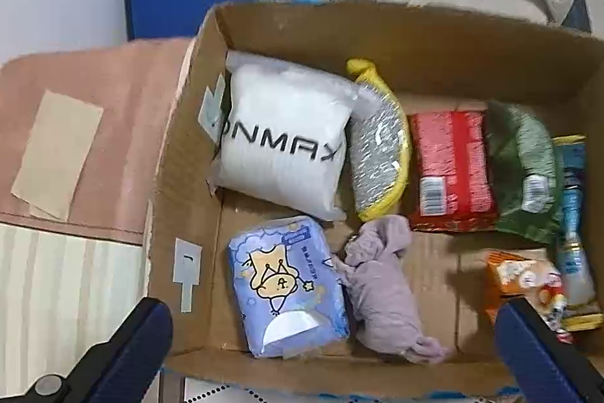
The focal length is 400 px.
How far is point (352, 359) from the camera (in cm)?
27.8
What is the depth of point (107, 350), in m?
0.079
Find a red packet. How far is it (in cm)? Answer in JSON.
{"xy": [452, 166], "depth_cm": 29.5}
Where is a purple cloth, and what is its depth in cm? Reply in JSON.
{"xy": [388, 296], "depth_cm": 25.8}
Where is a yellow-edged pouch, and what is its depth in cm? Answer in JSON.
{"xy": [381, 147], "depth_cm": 29.8}
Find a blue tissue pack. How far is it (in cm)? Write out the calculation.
Pixel: (287, 289)
Edge pixels: (269, 223), (305, 354)
Size in the image = √((305 − 269)² + (354 − 223)²) = 136 px
True size ≈ 9.7 cm
Distance from the camera = focal length × true size ÷ size in the image = 400 × 9.7 ÷ 136 = 28.5 cm
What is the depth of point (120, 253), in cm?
31.6
